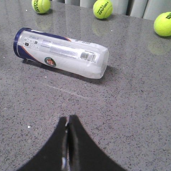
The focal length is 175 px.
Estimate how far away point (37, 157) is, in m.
0.07
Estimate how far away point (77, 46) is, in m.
0.37
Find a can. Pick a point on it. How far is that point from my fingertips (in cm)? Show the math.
Where the fingertips would meet: at (72, 129), depth ~ 11.7 cm
Can: at (62, 53), depth ~ 37.2 cm
Ahead = object depth - fingertip depth = 37.2 - 11.7 = 25.5 cm
Right of the fingertips ~ -1.5 cm
Down from the fingertips ~ -9.1 cm
Straight-line distance = sqrt(ahead**2 + right**2 + down**2) = sqrt(25.5**2 + (-1.5)**2 + (-9.1)**2) = 27.1 cm
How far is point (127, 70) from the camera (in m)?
0.41
